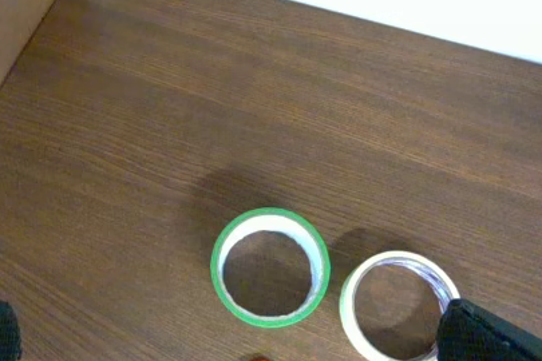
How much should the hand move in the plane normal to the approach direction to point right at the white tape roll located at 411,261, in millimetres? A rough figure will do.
148 mm right, then 154 mm down
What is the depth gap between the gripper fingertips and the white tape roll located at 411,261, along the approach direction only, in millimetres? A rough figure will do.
217 mm
